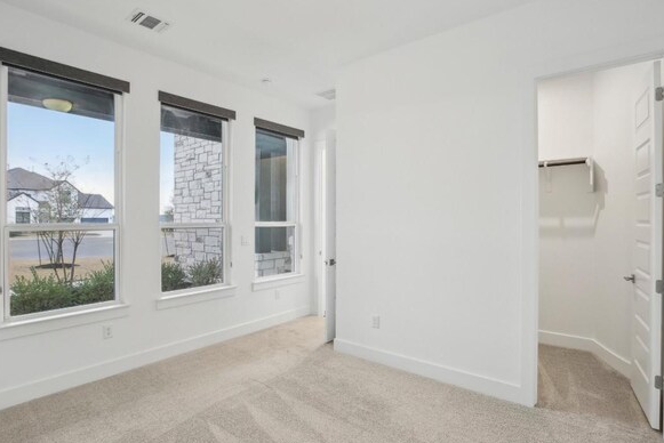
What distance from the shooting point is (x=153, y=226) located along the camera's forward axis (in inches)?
136

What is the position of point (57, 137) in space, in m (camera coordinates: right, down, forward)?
(-2.19, -0.67, 2.96)

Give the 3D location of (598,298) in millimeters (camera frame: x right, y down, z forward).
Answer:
(2563, 744, 3672)

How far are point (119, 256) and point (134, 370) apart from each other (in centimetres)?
101

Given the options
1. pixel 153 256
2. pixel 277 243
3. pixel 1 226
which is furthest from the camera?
pixel 277 243

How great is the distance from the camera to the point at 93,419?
96.1 inches

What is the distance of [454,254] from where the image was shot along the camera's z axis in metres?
3.03

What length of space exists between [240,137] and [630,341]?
4.16 metres

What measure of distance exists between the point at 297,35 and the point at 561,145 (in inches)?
113

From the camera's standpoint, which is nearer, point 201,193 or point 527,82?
point 527,82

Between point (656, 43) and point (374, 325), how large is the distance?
9.19ft

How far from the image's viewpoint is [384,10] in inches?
109

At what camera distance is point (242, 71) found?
3811 mm

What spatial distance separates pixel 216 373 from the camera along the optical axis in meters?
3.16

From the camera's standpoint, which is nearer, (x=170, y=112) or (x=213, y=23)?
(x=213, y=23)

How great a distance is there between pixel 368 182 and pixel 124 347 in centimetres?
263

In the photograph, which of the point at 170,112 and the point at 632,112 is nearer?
the point at 632,112

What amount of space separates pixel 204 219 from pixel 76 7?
206 cm

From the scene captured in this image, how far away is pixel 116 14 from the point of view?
2.74 meters

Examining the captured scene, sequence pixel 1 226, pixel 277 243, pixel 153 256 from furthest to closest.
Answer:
pixel 277 243, pixel 153 256, pixel 1 226

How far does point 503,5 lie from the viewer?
269 cm

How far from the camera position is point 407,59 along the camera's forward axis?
3.30m

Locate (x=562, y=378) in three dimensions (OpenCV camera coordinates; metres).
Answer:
(1.89, 1.29, 3.11)
